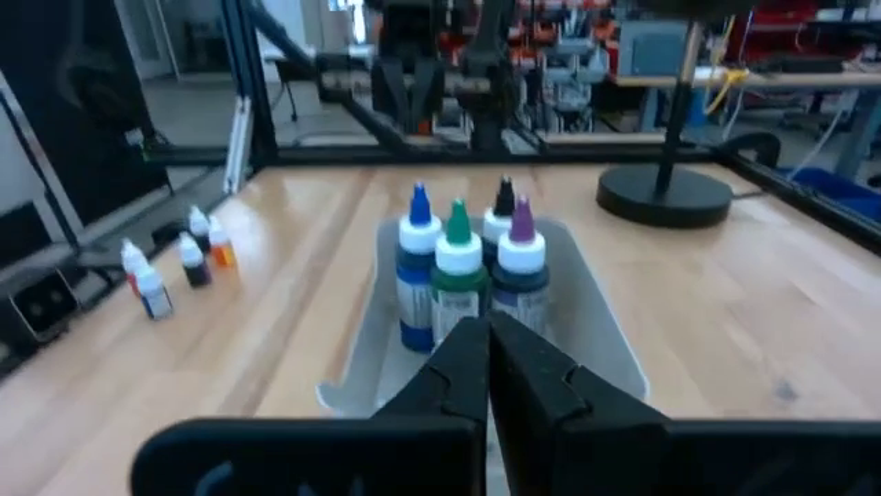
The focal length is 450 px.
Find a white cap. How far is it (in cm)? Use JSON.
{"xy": [521, 255], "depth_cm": 25.0}
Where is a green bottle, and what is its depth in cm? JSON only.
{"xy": [460, 276], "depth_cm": 25.6}
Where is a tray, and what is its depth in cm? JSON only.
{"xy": [582, 331], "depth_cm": 26.4}
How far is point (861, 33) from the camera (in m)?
3.040
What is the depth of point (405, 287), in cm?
29.0
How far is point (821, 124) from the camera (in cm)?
339.7
